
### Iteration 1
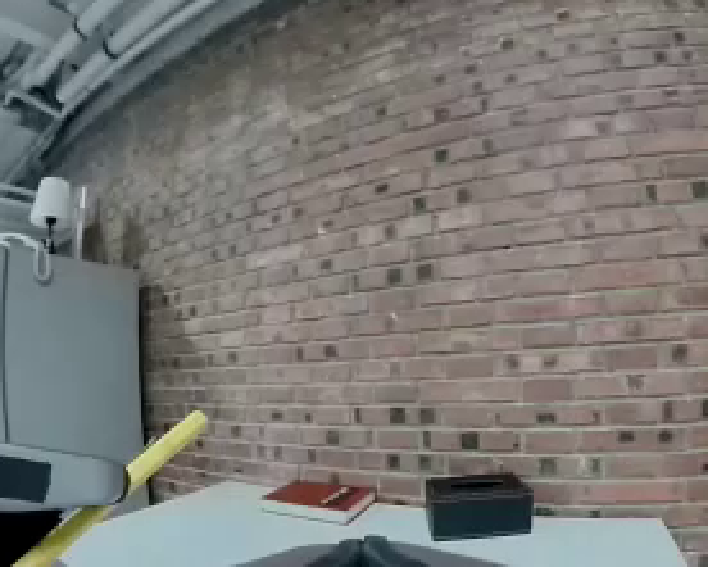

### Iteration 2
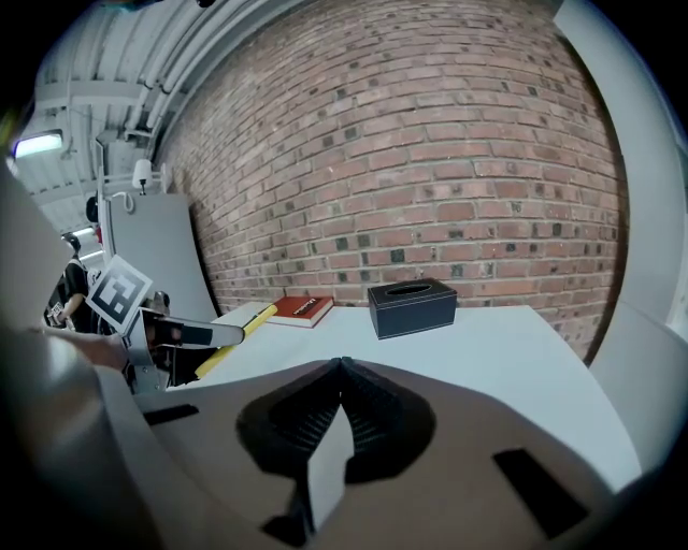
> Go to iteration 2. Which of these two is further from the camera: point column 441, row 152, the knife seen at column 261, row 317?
point column 441, row 152
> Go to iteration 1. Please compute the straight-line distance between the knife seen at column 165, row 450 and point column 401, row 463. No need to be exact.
78cm
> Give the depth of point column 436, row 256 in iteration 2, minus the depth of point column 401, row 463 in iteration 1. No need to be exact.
-44cm
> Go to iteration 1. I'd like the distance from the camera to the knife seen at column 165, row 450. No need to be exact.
21cm
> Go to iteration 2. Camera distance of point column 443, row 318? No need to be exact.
35cm
